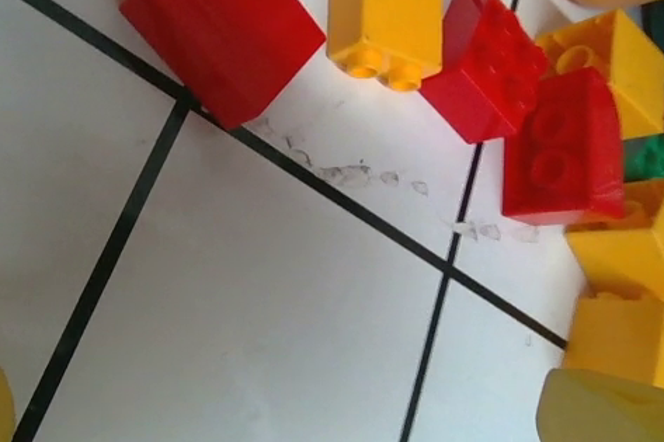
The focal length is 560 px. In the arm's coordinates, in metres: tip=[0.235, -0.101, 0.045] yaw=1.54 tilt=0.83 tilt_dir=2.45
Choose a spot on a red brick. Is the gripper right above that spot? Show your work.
Red brick: pixel (221, 16)
Going straight down, the gripper lands at: (180, 366)
Gap right in the image: about 0.001 m
Gap up in the image: about 0.077 m
Image right, in the arm's axes = (cos(yaw), sin(yaw)) = (cos(1.54), sin(1.54)) = (0.031, 1.000)
Image up, in the arm's axes = (-sin(yaw), cos(yaw)) = (-1.000, 0.031)
Move = gap right * image right + gap up * image up = 0.001 * (0.031, 1.000) + 0.077 * (-1.000, 0.031) = (-0.077, 0.003) m
New position = tip + move = (0.235, -0.101) + (-0.077, 0.003) = (0.158, -0.098) m
Length of the move = sqrt((-0.077)^2 + 0.003^2) = 0.077 m
Lined up (within 0.02 m)? 0.077 >= 0.02, so no
